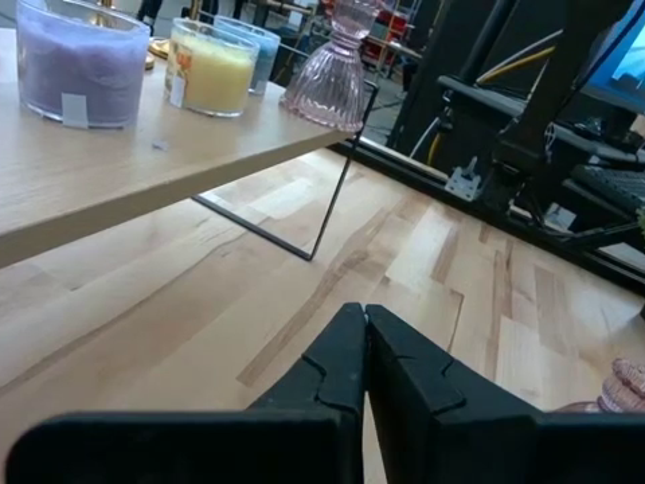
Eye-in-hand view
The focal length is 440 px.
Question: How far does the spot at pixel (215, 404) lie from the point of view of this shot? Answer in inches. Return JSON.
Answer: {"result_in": 8.7}

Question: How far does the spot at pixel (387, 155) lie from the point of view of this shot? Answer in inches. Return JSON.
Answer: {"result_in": 31.4}

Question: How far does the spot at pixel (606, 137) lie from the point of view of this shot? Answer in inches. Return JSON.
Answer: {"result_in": 43.7}

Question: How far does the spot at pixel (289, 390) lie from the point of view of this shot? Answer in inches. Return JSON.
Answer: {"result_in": 2.5}

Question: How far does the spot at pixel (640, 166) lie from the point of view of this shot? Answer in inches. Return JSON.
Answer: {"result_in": 44.7}

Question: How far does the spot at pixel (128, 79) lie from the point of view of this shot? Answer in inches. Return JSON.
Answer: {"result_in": 7.7}

